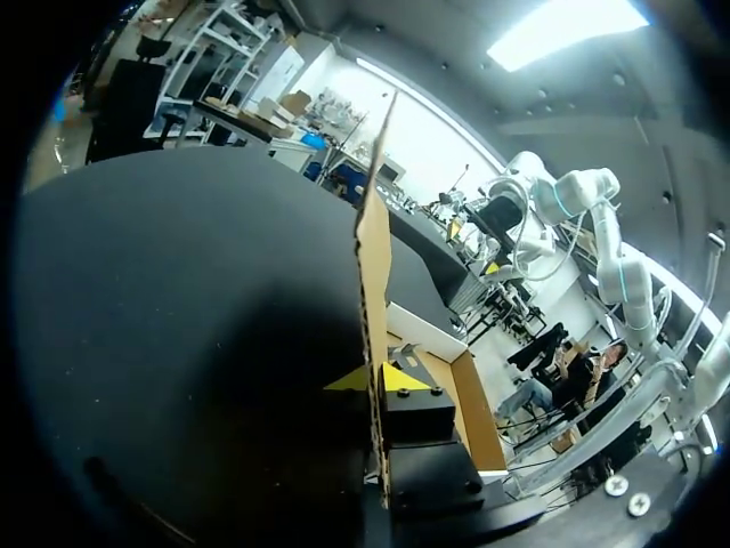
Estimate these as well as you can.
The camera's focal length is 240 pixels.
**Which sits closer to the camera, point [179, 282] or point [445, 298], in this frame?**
point [179, 282]

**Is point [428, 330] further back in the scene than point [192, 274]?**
yep

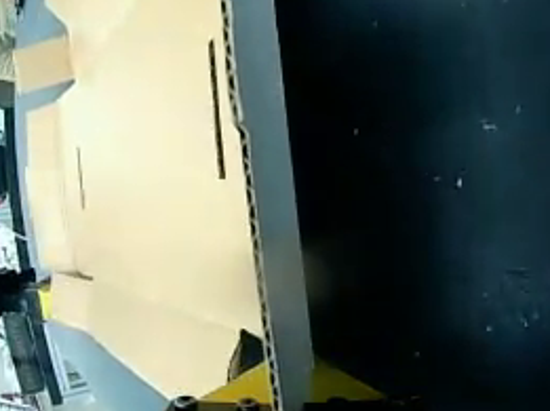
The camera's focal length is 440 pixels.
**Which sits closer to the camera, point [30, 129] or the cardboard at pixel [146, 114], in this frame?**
the cardboard at pixel [146, 114]

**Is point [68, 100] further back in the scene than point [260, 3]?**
yep

